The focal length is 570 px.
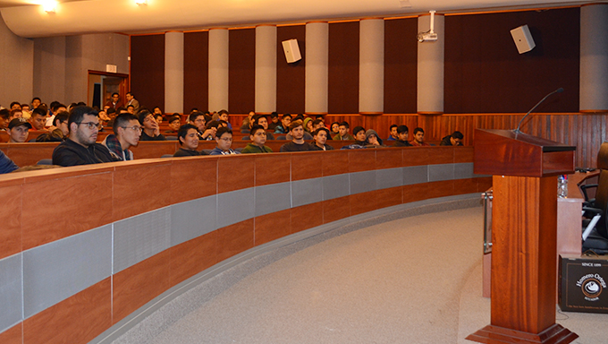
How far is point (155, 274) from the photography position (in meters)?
3.47

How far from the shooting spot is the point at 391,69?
13.8 m

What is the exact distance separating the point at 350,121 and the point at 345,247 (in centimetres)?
854

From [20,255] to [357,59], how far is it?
496 inches

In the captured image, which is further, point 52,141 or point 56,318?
point 52,141

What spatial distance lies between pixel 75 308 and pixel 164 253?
99cm

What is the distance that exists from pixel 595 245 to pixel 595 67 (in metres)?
8.46

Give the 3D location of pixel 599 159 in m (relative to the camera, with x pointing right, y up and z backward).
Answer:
(2.86, 0.12, -5.38)

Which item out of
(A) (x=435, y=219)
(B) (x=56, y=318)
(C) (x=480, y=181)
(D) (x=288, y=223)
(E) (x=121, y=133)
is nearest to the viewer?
(B) (x=56, y=318)

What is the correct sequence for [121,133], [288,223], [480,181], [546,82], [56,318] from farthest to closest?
[546,82] → [480,181] → [288,223] → [121,133] → [56,318]

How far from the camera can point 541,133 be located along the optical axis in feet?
39.5

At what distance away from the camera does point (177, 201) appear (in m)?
3.76

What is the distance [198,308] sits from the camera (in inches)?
152

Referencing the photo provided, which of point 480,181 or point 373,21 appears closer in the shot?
point 480,181

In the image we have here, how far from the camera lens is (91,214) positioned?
2767 mm

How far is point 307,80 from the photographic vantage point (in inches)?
553

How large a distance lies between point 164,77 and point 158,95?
0.62m

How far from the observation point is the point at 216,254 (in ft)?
14.4

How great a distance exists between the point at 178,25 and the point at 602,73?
29.6 ft

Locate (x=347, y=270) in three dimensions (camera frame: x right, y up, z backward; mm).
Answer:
(369, -836, -4845)

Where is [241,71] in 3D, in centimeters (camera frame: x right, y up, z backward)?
(-166, 270, -1548)

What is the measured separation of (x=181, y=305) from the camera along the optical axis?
12.1ft

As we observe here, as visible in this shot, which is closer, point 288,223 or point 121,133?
point 121,133
